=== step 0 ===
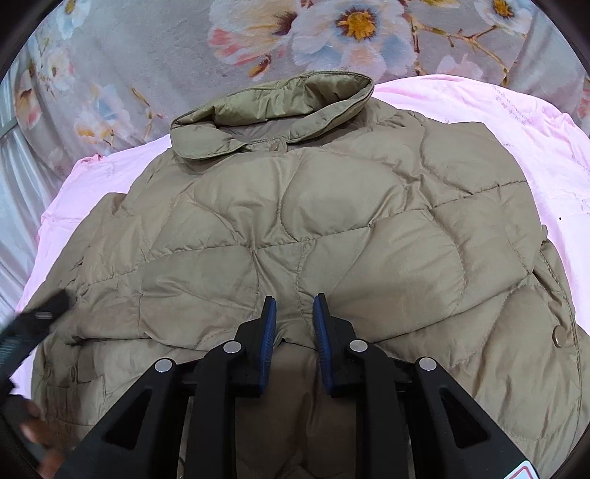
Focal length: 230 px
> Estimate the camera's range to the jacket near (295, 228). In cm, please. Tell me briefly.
13.1 cm or so.
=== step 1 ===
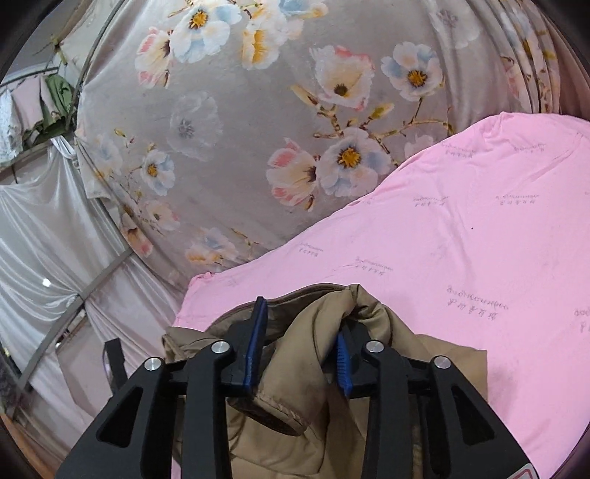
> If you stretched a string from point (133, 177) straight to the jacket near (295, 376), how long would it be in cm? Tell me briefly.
~91.5 cm
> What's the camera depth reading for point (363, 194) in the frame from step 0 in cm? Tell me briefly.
13.2 cm or so.
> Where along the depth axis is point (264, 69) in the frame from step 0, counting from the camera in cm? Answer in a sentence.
It's about 32.4 cm away.
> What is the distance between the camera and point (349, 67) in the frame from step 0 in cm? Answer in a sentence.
The camera is 31.1 cm from point (349, 67) in the frame from step 0.
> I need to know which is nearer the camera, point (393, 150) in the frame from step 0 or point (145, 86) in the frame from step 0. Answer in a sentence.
That would be point (393, 150) in the frame from step 0.
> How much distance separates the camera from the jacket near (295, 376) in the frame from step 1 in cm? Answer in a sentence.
I'd estimate 8.3 cm.
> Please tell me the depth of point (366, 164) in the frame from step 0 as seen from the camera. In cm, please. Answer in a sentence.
It's 15.0 cm away.
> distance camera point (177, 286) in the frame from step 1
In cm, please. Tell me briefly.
Approximately 95.5 cm.
